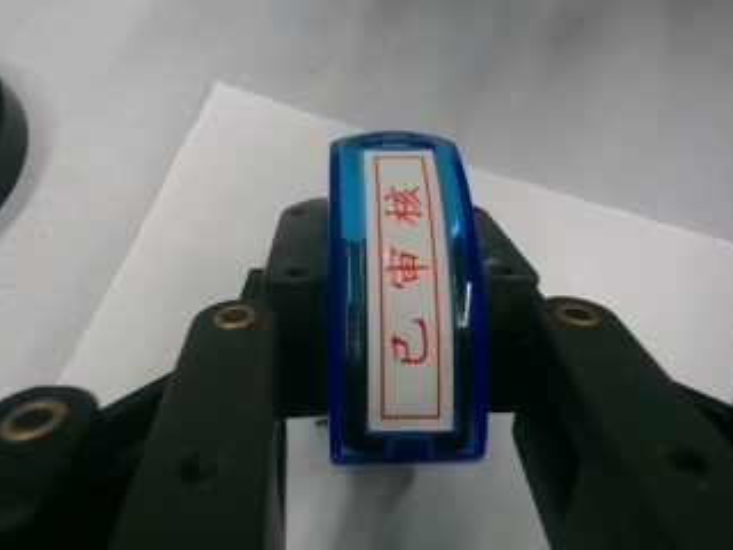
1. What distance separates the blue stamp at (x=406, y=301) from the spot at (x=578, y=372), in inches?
roughly 1 in
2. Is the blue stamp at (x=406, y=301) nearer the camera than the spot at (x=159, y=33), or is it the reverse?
the blue stamp at (x=406, y=301)
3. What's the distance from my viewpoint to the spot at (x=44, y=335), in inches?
roughly 4 in
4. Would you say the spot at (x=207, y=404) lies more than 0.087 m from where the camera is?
no
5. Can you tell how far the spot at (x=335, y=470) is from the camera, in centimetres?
roughly 10 cm
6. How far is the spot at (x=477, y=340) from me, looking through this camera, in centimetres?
roughly 8 cm
